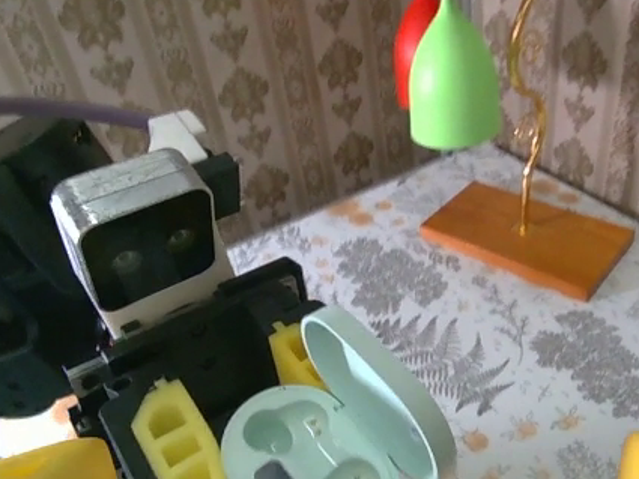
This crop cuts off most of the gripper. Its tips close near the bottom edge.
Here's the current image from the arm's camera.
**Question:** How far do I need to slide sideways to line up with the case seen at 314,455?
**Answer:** Left 0.6 inches.

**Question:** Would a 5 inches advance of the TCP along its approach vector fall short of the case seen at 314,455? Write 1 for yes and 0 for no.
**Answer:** 0

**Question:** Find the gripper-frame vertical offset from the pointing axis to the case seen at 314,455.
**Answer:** Down 2.2 inches.

